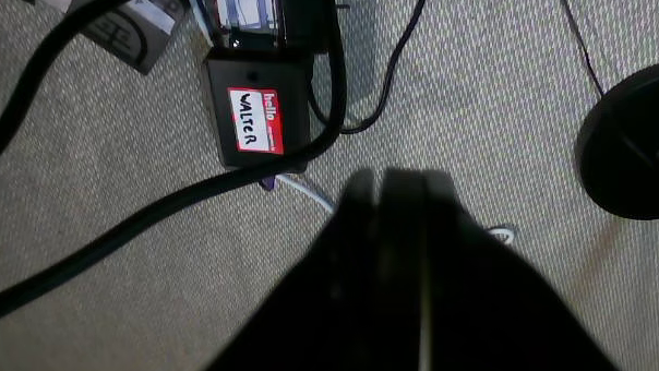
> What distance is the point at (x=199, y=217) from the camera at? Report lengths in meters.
The point at (x=199, y=217) sits about 0.849 m away.
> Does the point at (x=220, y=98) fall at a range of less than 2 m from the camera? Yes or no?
yes
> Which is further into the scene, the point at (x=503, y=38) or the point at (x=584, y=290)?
The point at (x=584, y=290) is more distant.
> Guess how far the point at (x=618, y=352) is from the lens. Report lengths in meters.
0.950 m.
